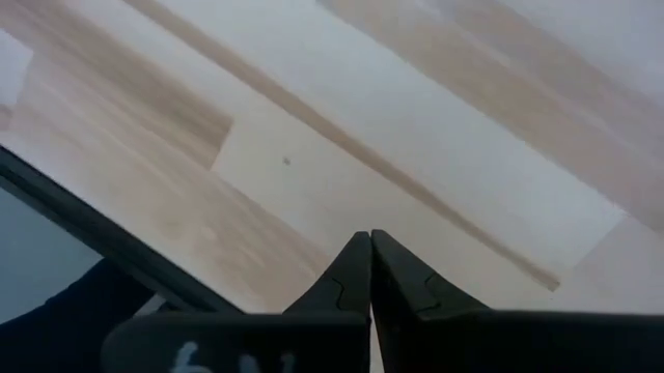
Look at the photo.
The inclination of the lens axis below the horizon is 75°.
